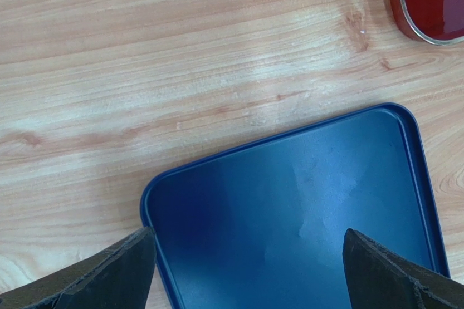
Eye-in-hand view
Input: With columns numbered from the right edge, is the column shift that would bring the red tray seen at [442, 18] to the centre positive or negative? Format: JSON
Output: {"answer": "positive"}
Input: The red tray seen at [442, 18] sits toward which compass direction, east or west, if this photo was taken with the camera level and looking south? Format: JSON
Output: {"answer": "west"}
